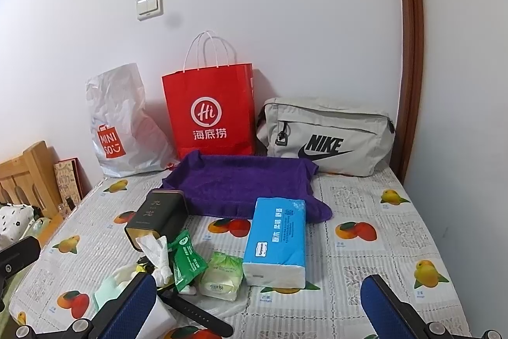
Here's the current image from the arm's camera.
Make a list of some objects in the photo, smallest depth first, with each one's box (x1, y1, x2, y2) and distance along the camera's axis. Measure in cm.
- green snack packet: [168, 230, 208, 292], 32.7 cm
- blue tissue package: [243, 198, 306, 289], 32.9 cm
- dark box: [125, 189, 188, 252], 41.1 cm
- white plastic bag: [86, 63, 176, 177], 56.6 cm
- beige Nike bag: [257, 98, 394, 177], 57.1 cm
- purple towel: [162, 151, 332, 223], 58.0 cm
- red paper bag: [162, 62, 255, 159], 59.9 cm

